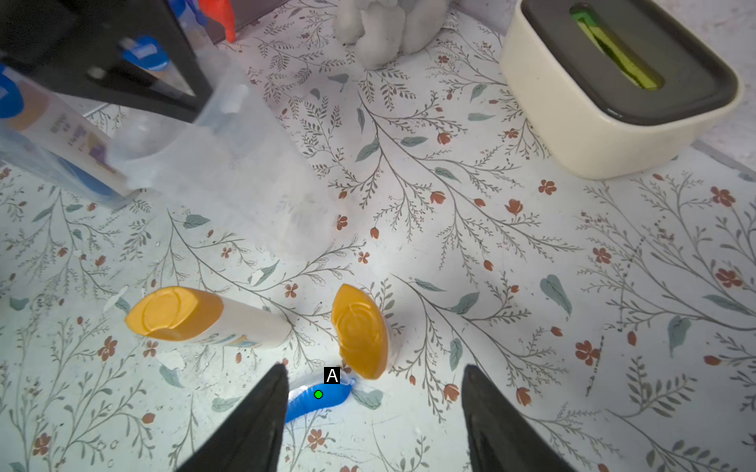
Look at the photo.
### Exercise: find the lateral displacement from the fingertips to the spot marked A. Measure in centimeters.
4.5 to the left

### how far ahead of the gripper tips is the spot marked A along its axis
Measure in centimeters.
6.7

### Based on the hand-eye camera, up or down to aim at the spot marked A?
down

